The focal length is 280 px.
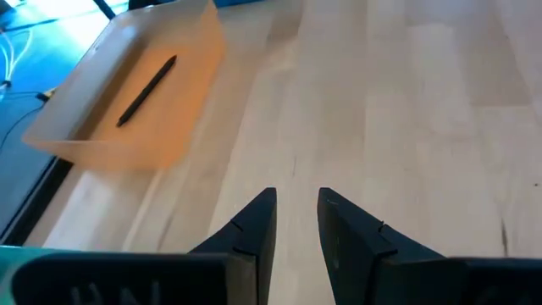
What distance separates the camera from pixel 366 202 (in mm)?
238

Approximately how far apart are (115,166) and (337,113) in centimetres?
28.0

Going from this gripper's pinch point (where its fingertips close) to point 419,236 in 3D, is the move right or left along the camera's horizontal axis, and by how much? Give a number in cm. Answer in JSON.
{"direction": "right", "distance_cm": 10.4}

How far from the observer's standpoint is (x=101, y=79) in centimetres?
42.4

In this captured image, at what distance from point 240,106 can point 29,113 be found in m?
2.802

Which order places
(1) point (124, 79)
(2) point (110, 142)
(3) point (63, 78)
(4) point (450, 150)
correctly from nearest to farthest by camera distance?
(4) point (450, 150) → (2) point (110, 142) → (1) point (124, 79) → (3) point (63, 78)

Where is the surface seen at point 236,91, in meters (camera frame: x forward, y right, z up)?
(0.363, -0.049, 0.084)

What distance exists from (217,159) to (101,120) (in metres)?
0.229

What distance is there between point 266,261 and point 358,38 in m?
0.348

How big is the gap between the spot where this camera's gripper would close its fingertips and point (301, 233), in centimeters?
13.9

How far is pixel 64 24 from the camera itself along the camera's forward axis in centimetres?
316.1

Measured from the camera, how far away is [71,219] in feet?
1.065

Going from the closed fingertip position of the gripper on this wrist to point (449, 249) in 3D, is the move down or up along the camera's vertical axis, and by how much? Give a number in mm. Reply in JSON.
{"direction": "down", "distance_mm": 51}

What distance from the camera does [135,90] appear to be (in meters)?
0.430

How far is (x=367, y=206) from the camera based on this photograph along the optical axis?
0.236 m

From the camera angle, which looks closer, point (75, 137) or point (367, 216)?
point (367, 216)

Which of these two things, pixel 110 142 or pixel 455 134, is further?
pixel 110 142

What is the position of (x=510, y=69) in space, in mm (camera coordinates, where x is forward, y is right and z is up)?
(266, 232, 84)

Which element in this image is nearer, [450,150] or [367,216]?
[367,216]

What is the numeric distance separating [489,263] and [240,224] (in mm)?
54

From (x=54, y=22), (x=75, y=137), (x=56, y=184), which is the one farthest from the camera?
(x=54, y=22)

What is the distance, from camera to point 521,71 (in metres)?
0.262

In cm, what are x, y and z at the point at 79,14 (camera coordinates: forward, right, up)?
(319.4, -228.8, 165.6)

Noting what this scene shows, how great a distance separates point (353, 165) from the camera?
26.0 cm

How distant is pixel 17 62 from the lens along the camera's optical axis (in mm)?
2933

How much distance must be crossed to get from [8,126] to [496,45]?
3.151 metres

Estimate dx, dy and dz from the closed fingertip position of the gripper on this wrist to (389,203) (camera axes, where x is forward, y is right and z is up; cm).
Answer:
(12.2, 8.8, -2.2)
